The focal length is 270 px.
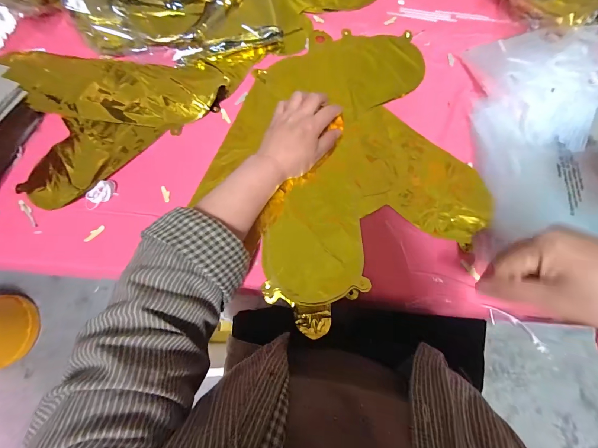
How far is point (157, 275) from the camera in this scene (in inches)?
9.61

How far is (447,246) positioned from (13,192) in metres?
0.581

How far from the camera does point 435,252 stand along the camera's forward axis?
12.95 inches

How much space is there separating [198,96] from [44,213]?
260 millimetres

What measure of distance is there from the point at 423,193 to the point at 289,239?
0.183 metres

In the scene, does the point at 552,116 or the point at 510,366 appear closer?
the point at 552,116

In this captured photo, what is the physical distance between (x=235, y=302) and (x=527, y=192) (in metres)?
0.491

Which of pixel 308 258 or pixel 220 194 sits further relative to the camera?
pixel 308 258

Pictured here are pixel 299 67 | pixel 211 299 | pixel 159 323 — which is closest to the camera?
pixel 159 323

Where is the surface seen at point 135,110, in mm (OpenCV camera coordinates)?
(-247, -171, 412)

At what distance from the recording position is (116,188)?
1.228ft

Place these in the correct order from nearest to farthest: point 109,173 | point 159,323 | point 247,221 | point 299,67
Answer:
point 159,323
point 247,221
point 109,173
point 299,67

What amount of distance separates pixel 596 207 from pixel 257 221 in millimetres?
384

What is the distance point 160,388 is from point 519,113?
1.584 ft

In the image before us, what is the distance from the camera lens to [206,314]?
267 millimetres

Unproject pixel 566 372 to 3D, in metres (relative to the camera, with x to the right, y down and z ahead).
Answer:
(0.899, 0.498, 0.921)

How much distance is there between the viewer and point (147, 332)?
8.76 inches

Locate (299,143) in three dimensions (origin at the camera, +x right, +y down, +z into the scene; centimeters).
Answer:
(0.1, -10.4, 35.2)

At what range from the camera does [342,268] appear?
1.078 feet

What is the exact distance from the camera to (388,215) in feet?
1.142

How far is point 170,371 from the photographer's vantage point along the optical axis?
0.213 metres

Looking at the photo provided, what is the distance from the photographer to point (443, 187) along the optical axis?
0.350 metres

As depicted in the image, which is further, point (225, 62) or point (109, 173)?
point (225, 62)
